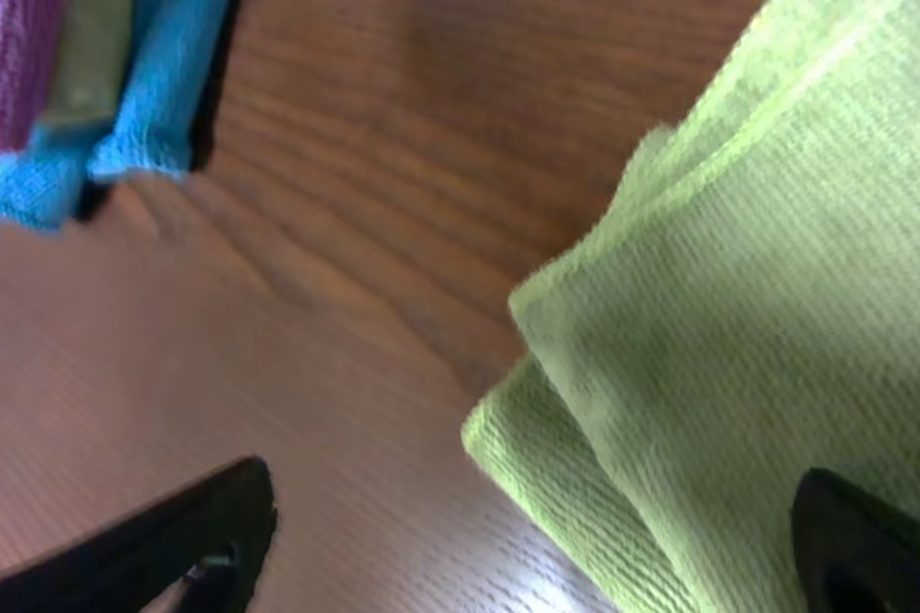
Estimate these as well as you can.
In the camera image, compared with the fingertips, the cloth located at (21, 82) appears higher.
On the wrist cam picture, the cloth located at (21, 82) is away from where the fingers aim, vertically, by 6.2 cm up.
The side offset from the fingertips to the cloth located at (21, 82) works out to 17.3 cm left.
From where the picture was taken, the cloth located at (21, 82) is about 18.5 cm away.
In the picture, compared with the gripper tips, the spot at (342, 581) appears lower.
